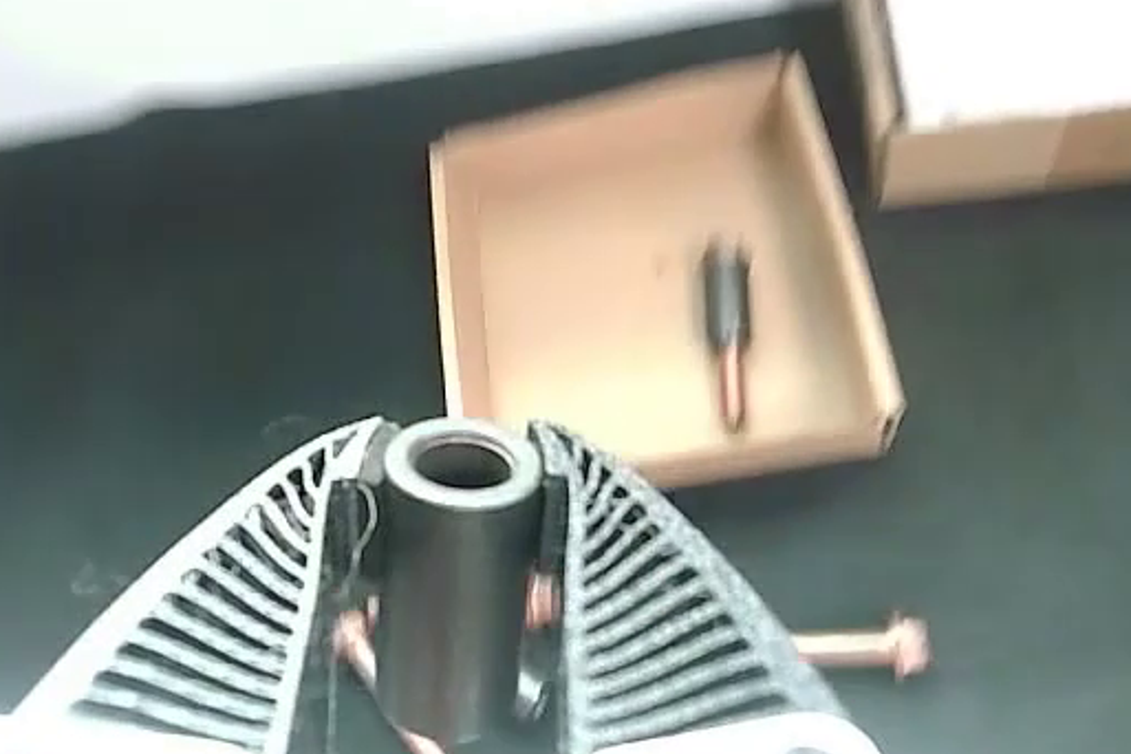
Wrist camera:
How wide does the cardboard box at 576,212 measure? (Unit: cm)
15.5 centimetres.
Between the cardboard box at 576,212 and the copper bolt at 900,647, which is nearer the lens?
The copper bolt.
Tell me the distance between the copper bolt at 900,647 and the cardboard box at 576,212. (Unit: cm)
20.9 centimetres.
